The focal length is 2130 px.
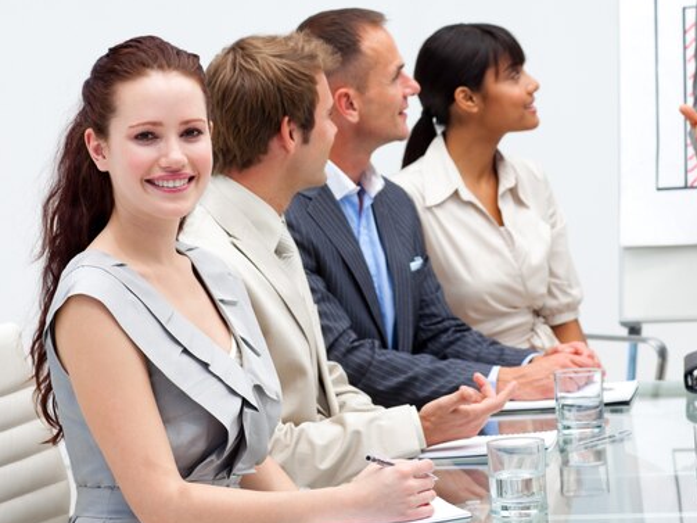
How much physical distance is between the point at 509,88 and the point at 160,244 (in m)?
2.63

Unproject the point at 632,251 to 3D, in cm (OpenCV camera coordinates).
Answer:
(83, -3, 619)

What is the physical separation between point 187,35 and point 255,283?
416 cm

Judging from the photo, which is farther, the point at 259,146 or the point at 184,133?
the point at 259,146

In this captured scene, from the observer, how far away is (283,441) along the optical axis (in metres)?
3.23

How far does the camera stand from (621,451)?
3.18m

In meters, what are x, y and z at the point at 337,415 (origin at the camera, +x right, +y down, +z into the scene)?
(-0.02, 0.24, 3.36)

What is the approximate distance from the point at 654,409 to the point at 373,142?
3.90 feet

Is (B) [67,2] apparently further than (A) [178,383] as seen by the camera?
Yes

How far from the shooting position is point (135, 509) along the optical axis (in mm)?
2541

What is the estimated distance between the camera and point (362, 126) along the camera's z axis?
4.66 m

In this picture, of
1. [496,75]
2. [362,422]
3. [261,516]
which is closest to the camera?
[261,516]

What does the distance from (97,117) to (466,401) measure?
0.84 metres

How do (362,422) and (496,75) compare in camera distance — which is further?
(496,75)

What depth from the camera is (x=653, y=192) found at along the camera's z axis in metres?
6.17

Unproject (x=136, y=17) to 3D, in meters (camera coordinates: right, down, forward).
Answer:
(-0.73, -0.84, 7.30)

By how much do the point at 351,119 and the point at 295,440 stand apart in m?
1.51

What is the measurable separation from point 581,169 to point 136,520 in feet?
17.0

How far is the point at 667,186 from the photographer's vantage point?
6.16 meters

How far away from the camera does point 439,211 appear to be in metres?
5.13

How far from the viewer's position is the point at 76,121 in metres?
2.83

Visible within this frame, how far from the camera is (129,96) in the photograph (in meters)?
2.73

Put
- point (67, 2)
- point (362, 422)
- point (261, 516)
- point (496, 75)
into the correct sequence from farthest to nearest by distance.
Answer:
point (67, 2) → point (496, 75) → point (362, 422) → point (261, 516)
